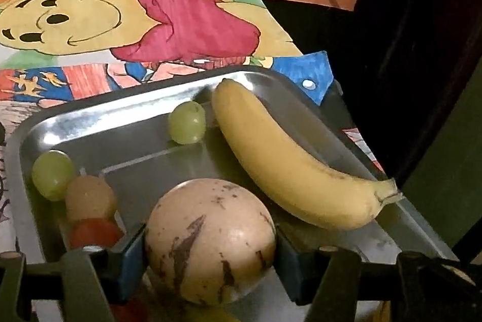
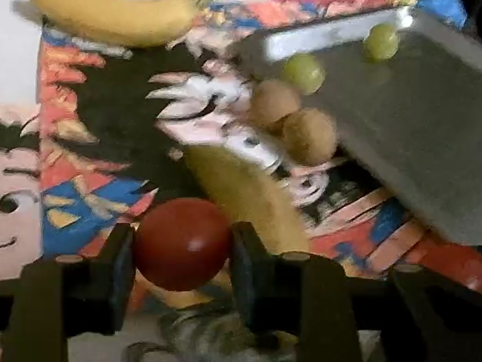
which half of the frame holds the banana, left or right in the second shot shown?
Left.
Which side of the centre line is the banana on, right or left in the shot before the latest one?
Right.
